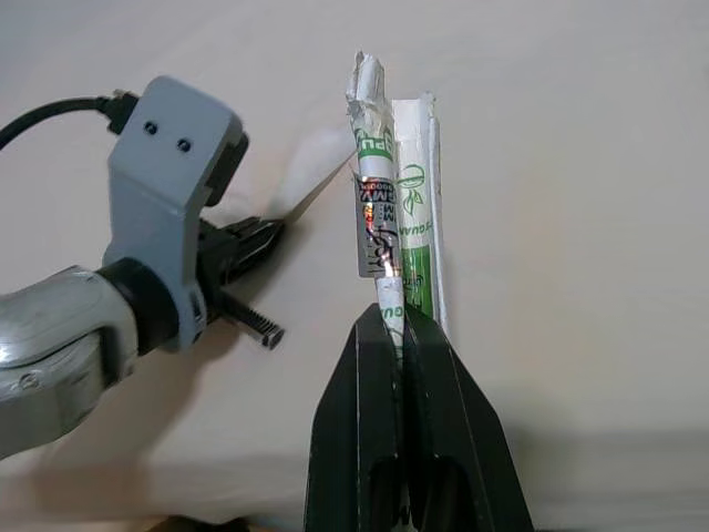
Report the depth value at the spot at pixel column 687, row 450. about 16.7 centimeters
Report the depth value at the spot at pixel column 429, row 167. about 12.0 centimeters
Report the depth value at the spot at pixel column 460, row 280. about 23.3 centimeters
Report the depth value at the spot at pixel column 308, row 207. about 30.8 centimeters
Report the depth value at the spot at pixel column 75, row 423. about 18.5 centimeters
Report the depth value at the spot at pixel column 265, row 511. about 23.0 centimeters
